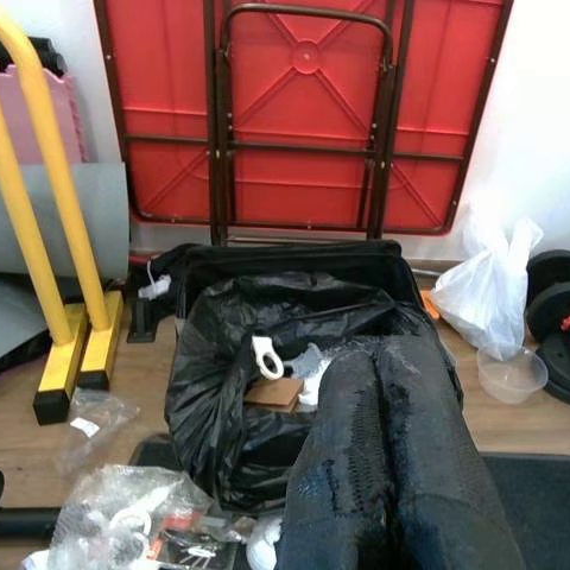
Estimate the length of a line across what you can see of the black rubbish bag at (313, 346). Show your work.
Real size ~ 50.9 cm
Opposite edges: (165, 412), (419, 299)
Size in pixels = sqrt((419 - 165)**2 + (412 - 299)**2) = 278 px
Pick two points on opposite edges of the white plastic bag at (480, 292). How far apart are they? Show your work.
Real size ~ 31.9 cm
Opposite edges: (472, 343), (493, 223)
Size in pixels = sqrt((493 - 472)**2 + (343 - 223)**2) = 122 px
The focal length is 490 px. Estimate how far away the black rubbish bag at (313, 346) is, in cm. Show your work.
Depth = focal length * real size / size in pixels = 490 * 50.9 / 278 = 89.7 cm
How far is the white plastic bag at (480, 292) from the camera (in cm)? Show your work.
Depth = focal length * real size / size in pixels = 490 * 31.9 / 122 = 128.1 cm
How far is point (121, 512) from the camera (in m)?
0.80
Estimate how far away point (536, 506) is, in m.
0.93
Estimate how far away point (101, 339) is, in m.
1.08
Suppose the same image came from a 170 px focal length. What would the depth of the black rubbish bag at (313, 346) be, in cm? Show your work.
Depth = focal length * real size / size in pixels = 170 * 50.9 / 278 = 31.1 cm
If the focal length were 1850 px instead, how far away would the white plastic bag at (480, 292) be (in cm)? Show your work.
Depth = focal length * real size / size in pixels = 1850 * 31.9 / 122 = 483.7 cm
